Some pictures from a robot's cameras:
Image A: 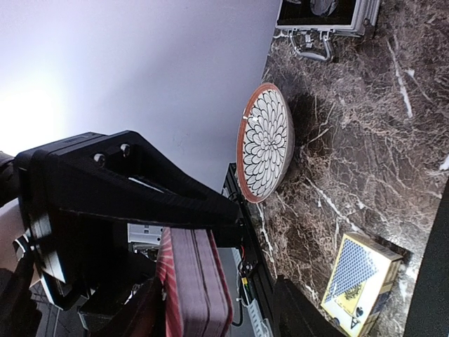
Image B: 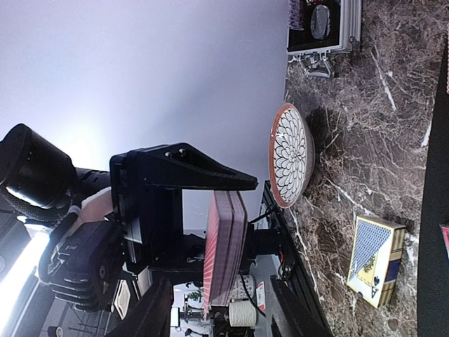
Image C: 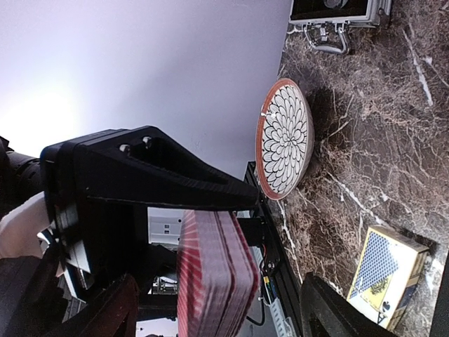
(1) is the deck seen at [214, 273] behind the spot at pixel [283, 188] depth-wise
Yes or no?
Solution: No
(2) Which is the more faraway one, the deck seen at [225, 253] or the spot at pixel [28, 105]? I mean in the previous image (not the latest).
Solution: The spot at pixel [28, 105]
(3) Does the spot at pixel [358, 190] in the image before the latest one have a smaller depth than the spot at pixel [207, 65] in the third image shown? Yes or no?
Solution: Yes
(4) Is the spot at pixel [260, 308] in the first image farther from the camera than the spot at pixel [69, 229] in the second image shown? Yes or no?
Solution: Yes
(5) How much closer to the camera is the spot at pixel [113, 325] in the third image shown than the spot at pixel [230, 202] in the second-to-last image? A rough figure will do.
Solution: 6 centimetres
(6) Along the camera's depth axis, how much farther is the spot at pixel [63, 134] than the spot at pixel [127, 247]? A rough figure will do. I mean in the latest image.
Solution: ~39 centimetres
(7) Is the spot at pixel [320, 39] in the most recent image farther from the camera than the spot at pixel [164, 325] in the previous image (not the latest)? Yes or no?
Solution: Yes
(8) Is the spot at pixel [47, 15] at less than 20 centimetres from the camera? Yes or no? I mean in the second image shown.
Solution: No
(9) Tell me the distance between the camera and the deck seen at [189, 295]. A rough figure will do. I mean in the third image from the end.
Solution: ~6 centimetres
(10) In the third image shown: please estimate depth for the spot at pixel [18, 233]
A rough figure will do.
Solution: ~8 centimetres
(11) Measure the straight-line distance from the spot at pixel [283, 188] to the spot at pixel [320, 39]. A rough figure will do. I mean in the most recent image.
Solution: ~24 centimetres
